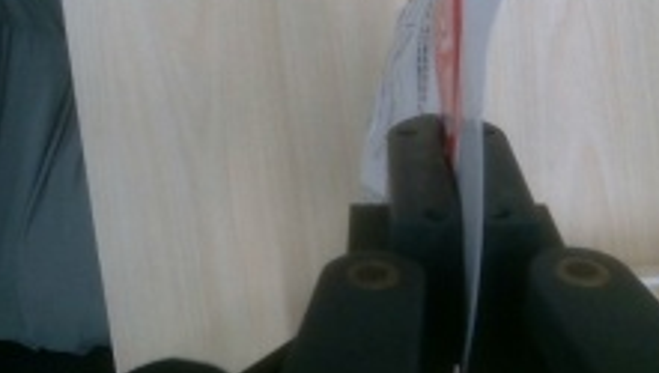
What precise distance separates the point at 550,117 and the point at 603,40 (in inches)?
1.86

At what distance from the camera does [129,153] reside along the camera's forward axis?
339mm

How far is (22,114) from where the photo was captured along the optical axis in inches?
15.98

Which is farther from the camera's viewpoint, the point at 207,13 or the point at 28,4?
the point at 28,4

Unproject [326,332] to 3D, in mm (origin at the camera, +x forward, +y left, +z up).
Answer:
(66, 0, -14)

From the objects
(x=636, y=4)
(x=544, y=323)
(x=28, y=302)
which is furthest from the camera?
(x=28, y=302)

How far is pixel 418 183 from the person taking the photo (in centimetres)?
9.1

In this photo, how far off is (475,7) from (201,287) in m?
0.283

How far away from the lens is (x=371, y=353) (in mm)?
62

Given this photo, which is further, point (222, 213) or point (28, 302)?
point (28, 302)

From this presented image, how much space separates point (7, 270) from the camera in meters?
0.419

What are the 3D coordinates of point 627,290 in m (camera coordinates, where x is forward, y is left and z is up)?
(0.069, -0.032, -0.011)

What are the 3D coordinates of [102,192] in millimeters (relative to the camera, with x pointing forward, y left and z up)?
(343, 115, -2)

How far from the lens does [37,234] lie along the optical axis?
0.414m

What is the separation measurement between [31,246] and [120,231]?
0.103 metres

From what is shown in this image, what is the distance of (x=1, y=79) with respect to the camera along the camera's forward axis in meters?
0.396

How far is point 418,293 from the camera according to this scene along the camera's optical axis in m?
0.071

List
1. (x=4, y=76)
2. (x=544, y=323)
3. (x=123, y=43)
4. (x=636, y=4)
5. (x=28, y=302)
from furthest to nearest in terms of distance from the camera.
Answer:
1. (x=28, y=302)
2. (x=4, y=76)
3. (x=123, y=43)
4. (x=636, y=4)
5. (x=544, y=323)

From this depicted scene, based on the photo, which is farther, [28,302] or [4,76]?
[28,302]

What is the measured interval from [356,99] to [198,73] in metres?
0.082

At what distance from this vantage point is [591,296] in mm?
68

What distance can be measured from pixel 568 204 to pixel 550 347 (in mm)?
272
